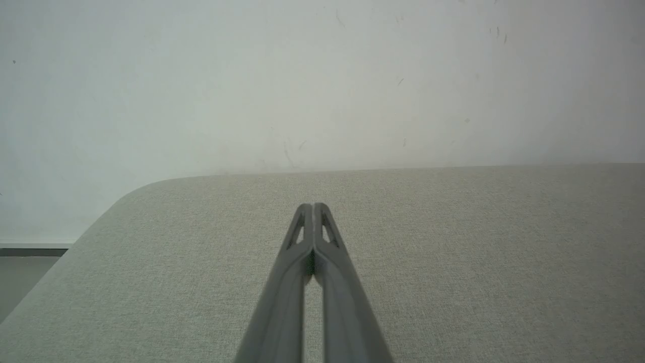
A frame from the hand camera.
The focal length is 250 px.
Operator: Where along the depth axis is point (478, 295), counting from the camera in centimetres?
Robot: The camera is 22.0 centimeters from point (478, 295).
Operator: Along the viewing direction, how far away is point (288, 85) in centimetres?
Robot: 48.9 centimeters or so.
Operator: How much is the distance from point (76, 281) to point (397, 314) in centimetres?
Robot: ~35.2 centimeters
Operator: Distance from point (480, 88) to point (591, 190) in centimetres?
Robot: Estimated: 25.1 centimeters.
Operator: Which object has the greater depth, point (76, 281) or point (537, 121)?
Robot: The more distant is point (537, 121).
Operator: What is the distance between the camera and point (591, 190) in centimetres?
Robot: Point (591, 190) sits about 35.2 centimeters away.
